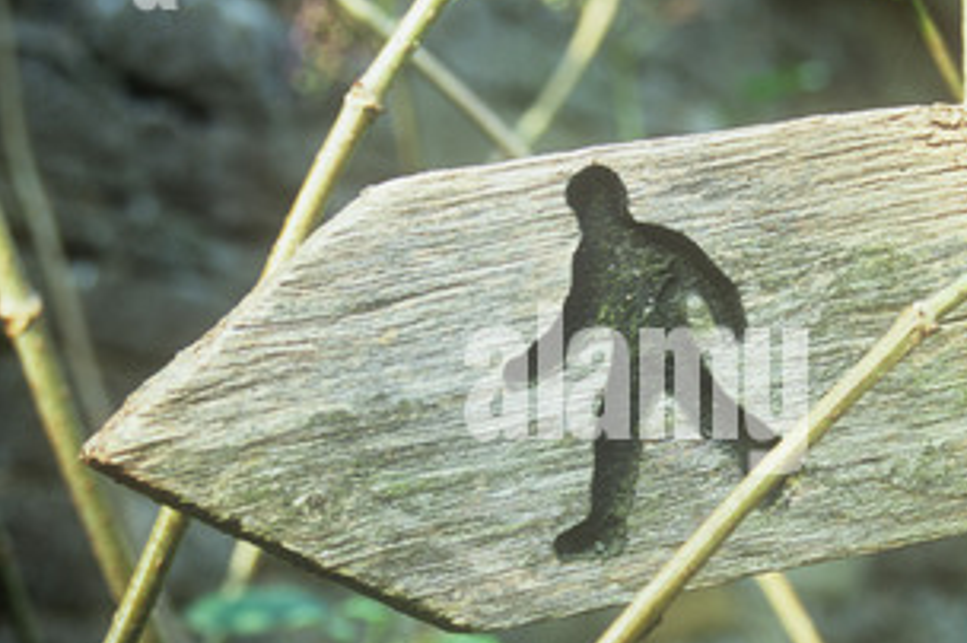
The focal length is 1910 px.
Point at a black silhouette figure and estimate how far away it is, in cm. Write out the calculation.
Location: (628, 307)
Edges: (615, 173), (625, 545)
Apparent span = sqrt((625 - 615)**2 + (545 - 173)**2) = 372 px
Physical span ~ 11.6 cm
Distance = focal length * physical span / apparent span = 1910 * 11.6 / 372 = 59.6 cm
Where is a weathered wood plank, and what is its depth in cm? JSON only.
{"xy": [497, 259], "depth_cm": 58.1}
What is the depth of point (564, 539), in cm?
58.8
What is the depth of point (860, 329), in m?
0.606
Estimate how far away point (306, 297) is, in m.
0.555
